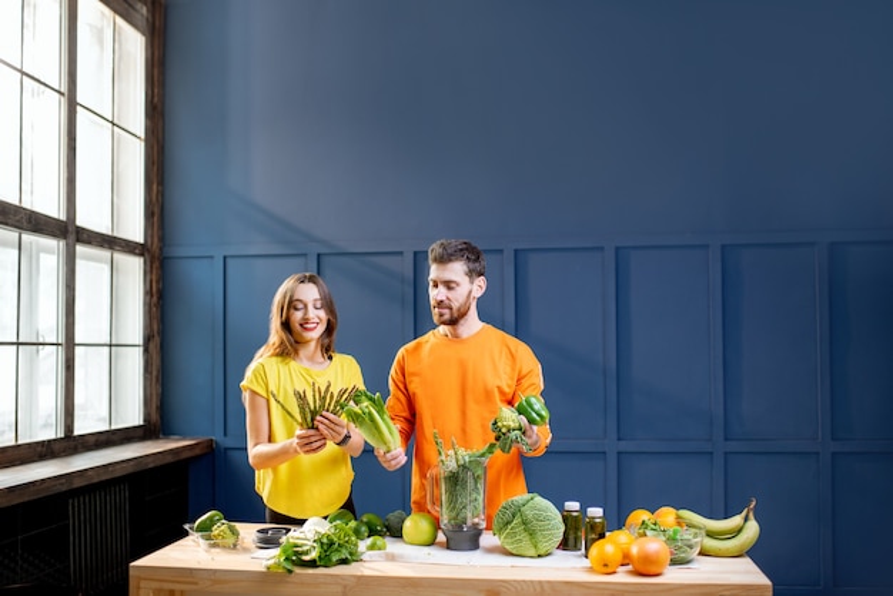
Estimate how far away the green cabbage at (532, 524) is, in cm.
266.6
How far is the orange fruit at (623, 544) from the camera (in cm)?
255.9
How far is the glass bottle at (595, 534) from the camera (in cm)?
272.1
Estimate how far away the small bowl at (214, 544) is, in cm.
279.7
